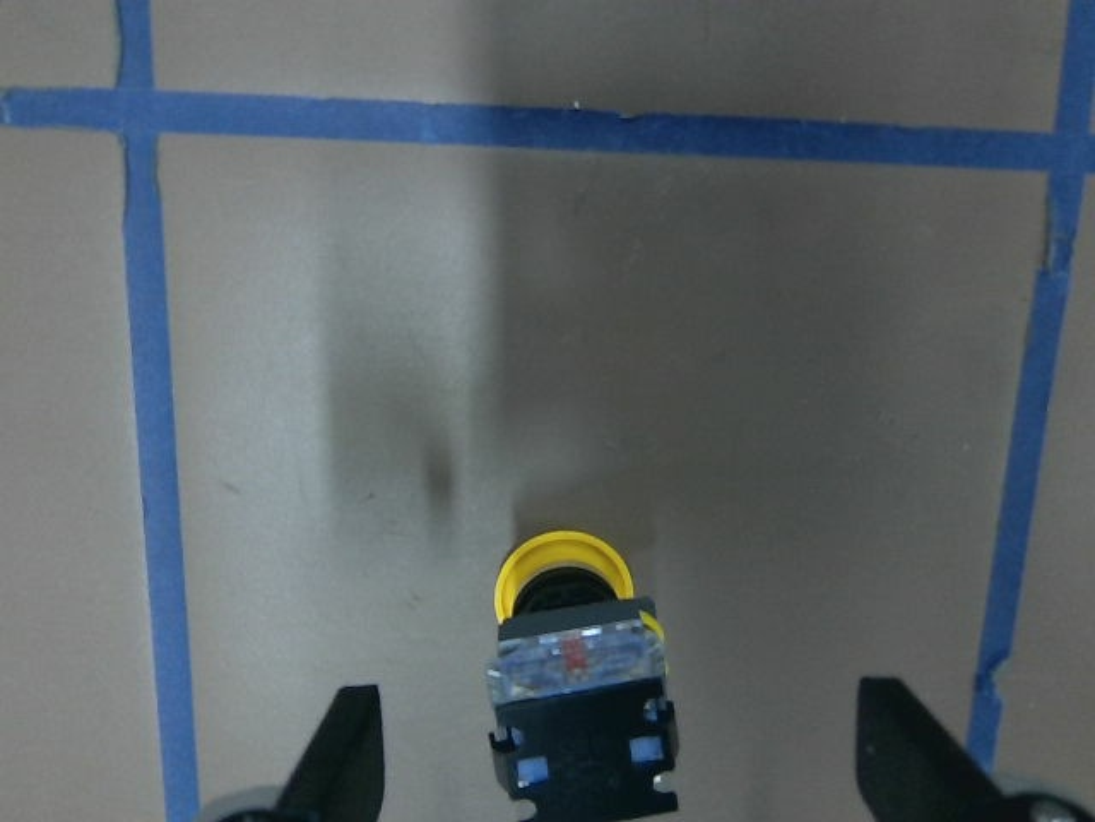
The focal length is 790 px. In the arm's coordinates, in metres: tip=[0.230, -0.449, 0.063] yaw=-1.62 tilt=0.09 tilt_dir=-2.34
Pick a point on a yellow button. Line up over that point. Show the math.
Yellow button: pixel (574, 684)
Spot straight below the gripper: (613, 698)
Offset right in the picture ≈ -0.008 m
Offset up in the picture ≈ 0.006 m
Picture right, in the arm's axes = (cos(yaw), sin(yaw)) = (cos(-1.62), sin(-1.62)) = (-0.049, -0.999)
Picture up, in the arm's axes = (-sin(yaw), cos(yaw)) = (0.999, -0.049)
Move = offset right · picture right + offset up · picture up = -0.008 · (-0.049, -0.999) + 0.006 · (0.999, -0.049) = (0.006, 0.008) m
Target = tip + move = (0.230, -0.449) + (0.006, 0.008) = (0.236, -0.441) m
Distance to move = √(0.006² + 0.008²) = 0.010 m
Already lined up (within 0.02 m)? 0.010 < 0.02, so yes
